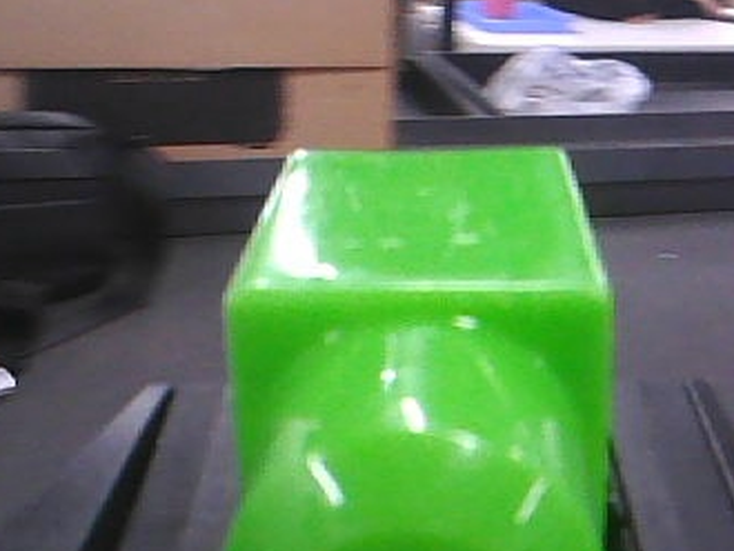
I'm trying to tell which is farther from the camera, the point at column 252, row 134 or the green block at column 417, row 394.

The point at column 252, row 134

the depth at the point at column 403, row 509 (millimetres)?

About 82 millimetres

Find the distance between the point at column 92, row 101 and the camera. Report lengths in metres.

About 0.97 metres

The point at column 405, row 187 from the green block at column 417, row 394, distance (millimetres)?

About 28 millimetres

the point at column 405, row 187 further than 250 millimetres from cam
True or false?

False

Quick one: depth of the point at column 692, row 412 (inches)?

About 4 inches

